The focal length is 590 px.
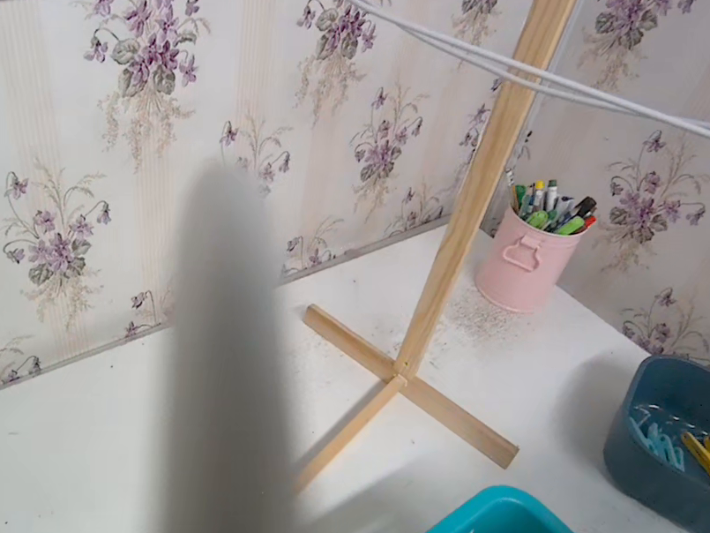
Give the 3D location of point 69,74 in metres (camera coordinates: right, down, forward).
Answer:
(-0.242, -0.152, 0.486)

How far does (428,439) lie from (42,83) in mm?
490

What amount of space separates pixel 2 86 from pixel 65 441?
307 mm

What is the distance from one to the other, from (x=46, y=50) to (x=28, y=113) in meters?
0.049

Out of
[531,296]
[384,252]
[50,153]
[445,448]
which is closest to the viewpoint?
[50,153]

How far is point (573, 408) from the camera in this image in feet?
2.392

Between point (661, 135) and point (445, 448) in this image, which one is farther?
point (661, 135)

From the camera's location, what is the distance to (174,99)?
57.6cm

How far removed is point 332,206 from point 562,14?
1.301 feet

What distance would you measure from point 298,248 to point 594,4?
459 mm

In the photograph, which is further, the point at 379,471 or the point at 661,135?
the point at 661,135

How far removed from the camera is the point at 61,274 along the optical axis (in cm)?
56.5

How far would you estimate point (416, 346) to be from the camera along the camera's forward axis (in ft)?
2.131

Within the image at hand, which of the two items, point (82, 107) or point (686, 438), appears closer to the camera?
point (82, 107)

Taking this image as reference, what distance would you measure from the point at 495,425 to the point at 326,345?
0.201 meters

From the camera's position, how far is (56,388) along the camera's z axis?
1.871ft

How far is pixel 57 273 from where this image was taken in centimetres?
56.1

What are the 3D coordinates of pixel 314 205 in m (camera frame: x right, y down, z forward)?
(-0.060, -0.072, 0.800)

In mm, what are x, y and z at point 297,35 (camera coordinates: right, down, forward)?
(-67, -219, 651)

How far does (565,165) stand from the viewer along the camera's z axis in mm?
949

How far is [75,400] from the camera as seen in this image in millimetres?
566

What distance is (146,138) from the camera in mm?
571

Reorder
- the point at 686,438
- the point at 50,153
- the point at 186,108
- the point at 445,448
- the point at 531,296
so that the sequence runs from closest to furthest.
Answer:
1. the point at 50,153
2. the point at 186,108
3. the point at 445,448
4. the point at 686,438
5. the point at 531,296
